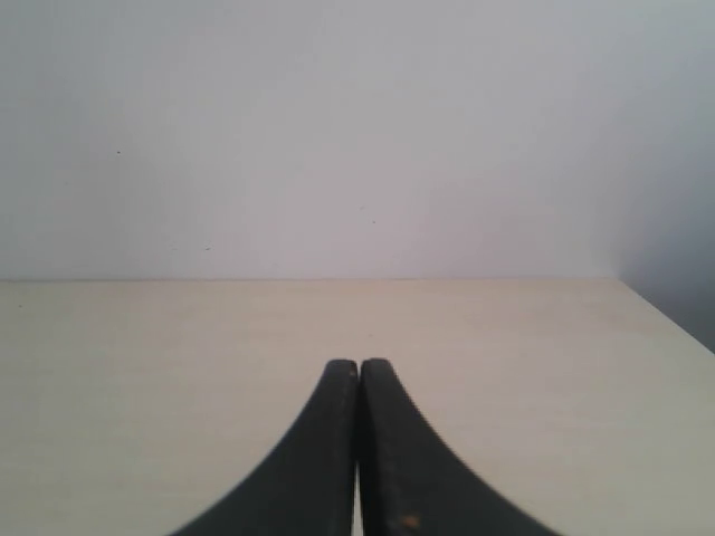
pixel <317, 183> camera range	0.67 m
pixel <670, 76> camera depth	0.64 m
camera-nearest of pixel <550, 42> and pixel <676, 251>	Pixel <550, 42>
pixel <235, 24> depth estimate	0.59 m
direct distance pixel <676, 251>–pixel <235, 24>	0.62 m
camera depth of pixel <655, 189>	0.70 m
